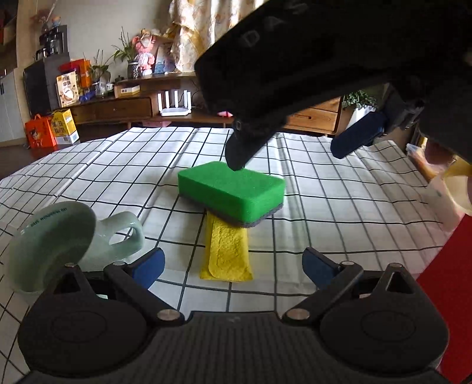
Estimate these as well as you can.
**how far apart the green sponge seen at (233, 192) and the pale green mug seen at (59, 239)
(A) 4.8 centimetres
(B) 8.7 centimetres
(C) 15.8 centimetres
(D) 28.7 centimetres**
C

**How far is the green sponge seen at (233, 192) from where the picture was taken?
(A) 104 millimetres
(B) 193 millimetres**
B

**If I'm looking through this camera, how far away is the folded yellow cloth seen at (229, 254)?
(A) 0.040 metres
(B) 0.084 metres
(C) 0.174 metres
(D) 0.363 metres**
C

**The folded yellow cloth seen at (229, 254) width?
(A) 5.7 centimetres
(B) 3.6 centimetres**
B

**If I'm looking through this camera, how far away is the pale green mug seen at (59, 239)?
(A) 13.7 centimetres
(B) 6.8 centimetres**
A

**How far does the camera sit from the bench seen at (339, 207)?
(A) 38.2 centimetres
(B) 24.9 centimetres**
B

